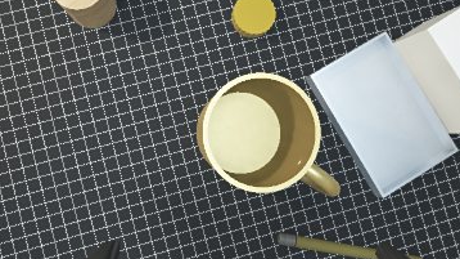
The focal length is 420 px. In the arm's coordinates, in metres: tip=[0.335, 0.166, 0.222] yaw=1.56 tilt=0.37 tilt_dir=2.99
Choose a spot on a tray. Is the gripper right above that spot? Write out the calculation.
Tray: pixel (382, 115)
Going straight down, the gripper lands at: (206, 179)
Offset right in the picture ≈ 0.146 m
Offset up in the picture ≈ 0.055 m
Picture right, in the arm's axes = (cos(yaw), sin(yaw)) = (cos(1.56), sin(1.56)) = (0.011, 1.000)
Picture up, in the arm's axes = (-sin(yaw), cos(yaw)) = (-1.000, 0.011)
Move = offset right × picture right + offset up × picture up = 0.146 × (0.011, 1.000) + 0.055 × (-1.000, 0.011) = (-0.053, 0.147) m
Goal = tip + move = (0.335, 0.166) + (-0.053, 0.147) = (0.282, 0.313) m
Distance to move = √((-0.053)² + 0.147²) = 0.156 m
Lined up (within 0.02 m)? 0.156 ≥ 0.02, so no
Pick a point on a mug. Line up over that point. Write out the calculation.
Mug: pixel (264, 135)
Going straight down, the gripper lands at: (206, 179)
Offset right in the picture ≈ 0.046 m
Offset up in the picture ≈ 0.035 m
Picture right, in the arm's axes = (cos(yaw), sin(yaw)) = (cos(1.56), sin(1.56)) = (0.011, 1.000)
Picture up, in the arm's axes = (-sin(yaw), cos(yaw)) = (-1.000, 0.011)
Move = offset right × picture right + offset up × picture up = 0.046 × (0.011, 1.000) + 0.035 × (-1.000, 0.011) = (-0.034, 0.046) m
Goal = tip + move = (0.335, 0.166) + (-0.034, 0.046) = (0.301, 0.212) m
Distance to move = √((-0.034)² + 0.046²) = 0.057 m
Already lined up (within 0.02 m)? 0.057 ≥ 0.02, so no
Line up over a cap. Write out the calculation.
Cap: pixel (253, 14)
Going straight down, the gripper lands at: (206, 179)
Offset right in the picture ≈ 0.035 m
Offset up in the picture ≈ 0.133 m
Picture right, in the arm's axes = (cos(yaw), sin(yaw)) = (cos(1.56), sin(1.56)) = (0.011, 1.000)
Picture up, in the arm's axes = (-sin(yaw), cos(yaw)) = (-1.000, 0.011)
Move = offset right × picture right + offset up × picture up = 0.035 × (0.011, 1.000) + 0.133 × (-1.000, 0.011) = (-0.133, 0.036) m
Goal = tip + move = (0.335, 0.166) + (-0.133, 0.036) = (0.202, 0.202) m
Distance to move = √((-0.133)² + 0.036²) = 0.138 m
Already lined up (within 0.02 m)? 0.138 ≥ 0.02, so no
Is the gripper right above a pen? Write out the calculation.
Pen: pixel (339, 248)
Going straight down, the gripper lands at: (206, 179)
Offset right in the picture ≈ 0.107 m
Offset up in the picture ≈ -0.052 m
Picture right, in the arm's axes = (cos(yaw), sin(yaw)) = (cos(1.56), sin(1.56)) = (0.011, 1.000)
Picture up, in the arm's axes = (-sin(yaw), cos(yaw)) = (-1.000, 0.011)
Move = offset right × picture right + offset up × picture up = 0.107 × (0.011, 1.000) + (-0.052) × (-1.000, 0.011) = (0.053, 0.106) m
Goal = tip + move = (0.335, 0.166) + (0.053, 0.106) = (0.388, 0.272) m
Distance to move = √(0.053² + 0.106²) = 0.119 m
Lined up (within 0.02 m)? 0.119 ≥ 0.02, so no
